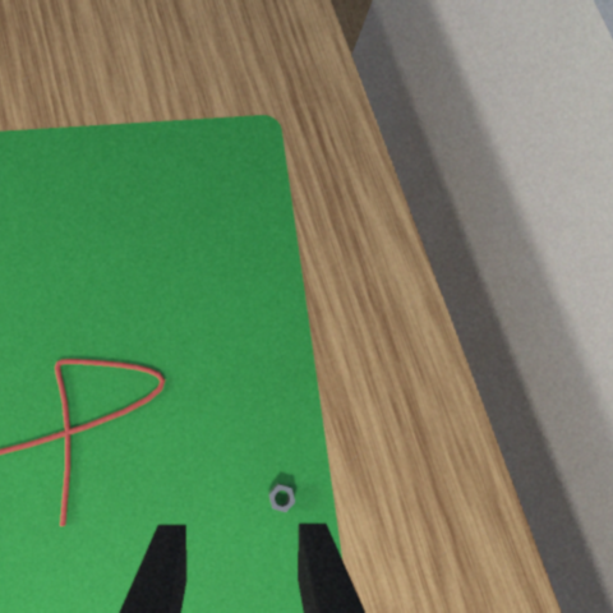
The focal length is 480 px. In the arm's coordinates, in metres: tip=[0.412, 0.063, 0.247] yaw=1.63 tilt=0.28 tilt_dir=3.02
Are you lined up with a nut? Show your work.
Nut: at (289, 501)
Going straight down, the gripper lands at: (223, 451)
Error right in the picture ≈ 0.054 m
Error up in the picture ≈ -0.039 m
Picture right, in the arm's axes = (cos(yaw), sin(yaw)) = (cos(1.63), sin(1.63)) = (-0.059, 0.998)
Picture up, in the arm's axes = (-sin(yaw), cos(yaw)) = (-0.998, -0.059)
Move = error right · picture right + error up · picture up = 0.054 · (-0.059, 0.998) + (-0.039) · (-0.998, -0.059) = (0.036, 0.056) m
Goal = tip + move = (0.412, 0.063) + (0.036, 0.056) = (0.448, 0.119) m
Distance to move = √(0.036² + 0.056²) = 0.067 m
Lined up (within 0.02 m)? 0.067 ≥ 0.02, so no
